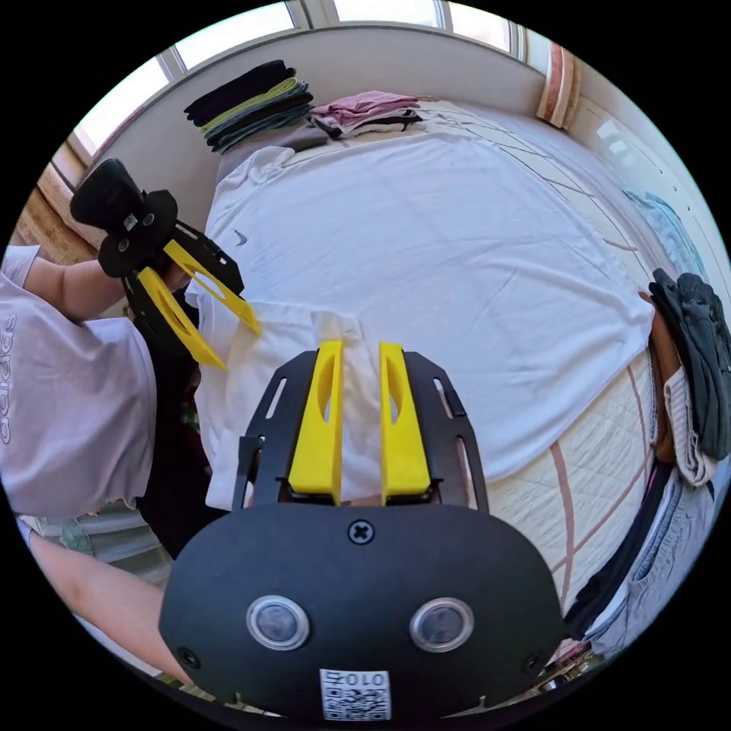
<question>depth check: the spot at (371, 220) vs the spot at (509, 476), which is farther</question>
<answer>I think the spot at (371, 220).</answer>
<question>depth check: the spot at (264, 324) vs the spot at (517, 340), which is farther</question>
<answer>I think the spot at (264, 324).</answer>
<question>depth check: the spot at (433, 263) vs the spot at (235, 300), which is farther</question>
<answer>I think the spot at (433, 263).</answer>
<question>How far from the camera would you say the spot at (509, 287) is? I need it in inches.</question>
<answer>Its depth is about 7.0 in.</answer>
